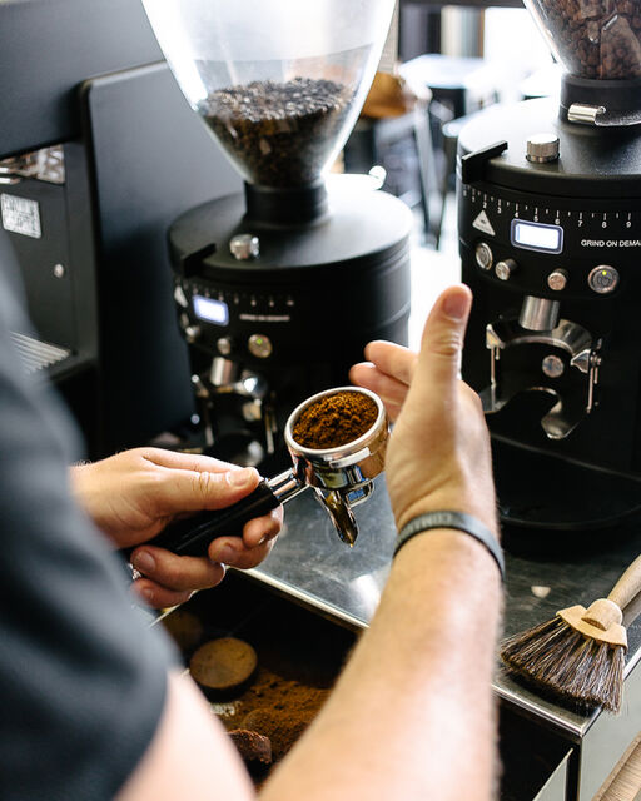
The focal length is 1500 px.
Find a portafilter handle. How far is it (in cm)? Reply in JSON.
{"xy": [227, 517], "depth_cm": 105.3}
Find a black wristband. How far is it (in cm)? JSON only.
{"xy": [460, 526], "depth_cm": 88.5}
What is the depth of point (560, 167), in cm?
108.2
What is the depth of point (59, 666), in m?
0.705
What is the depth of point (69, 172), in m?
1.358
